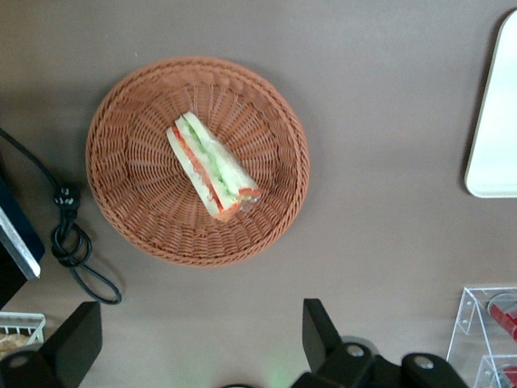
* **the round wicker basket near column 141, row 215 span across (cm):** 29.0
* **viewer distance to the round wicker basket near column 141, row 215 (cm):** 51.4
